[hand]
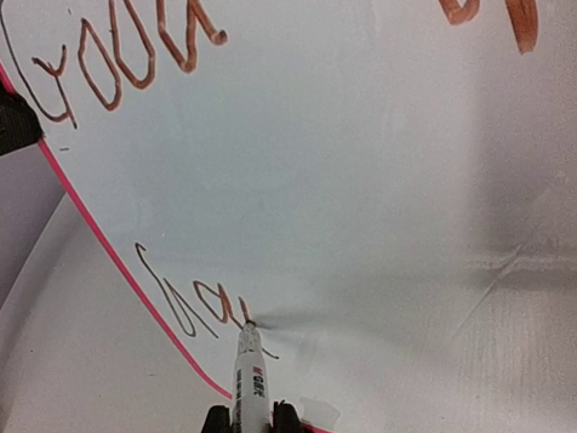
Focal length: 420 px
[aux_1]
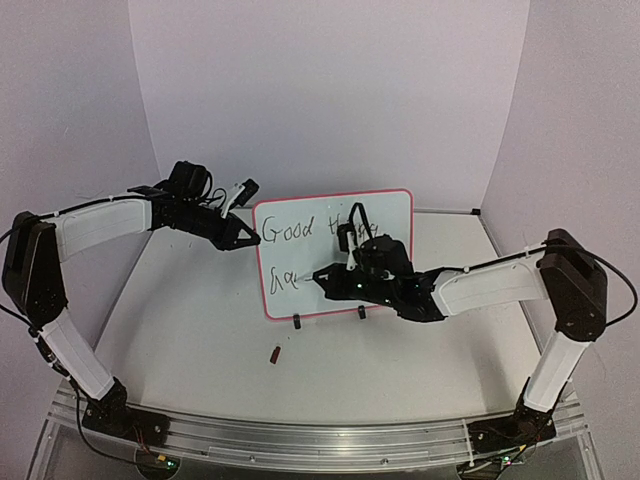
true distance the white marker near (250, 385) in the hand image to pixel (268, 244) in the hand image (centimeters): 4
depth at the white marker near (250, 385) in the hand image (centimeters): 10
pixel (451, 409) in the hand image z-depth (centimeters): 14
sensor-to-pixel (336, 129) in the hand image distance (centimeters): 9
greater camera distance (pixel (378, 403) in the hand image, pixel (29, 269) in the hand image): pixel (29, 269) in the hand image
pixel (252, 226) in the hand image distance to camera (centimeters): 12
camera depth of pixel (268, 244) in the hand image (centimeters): 12
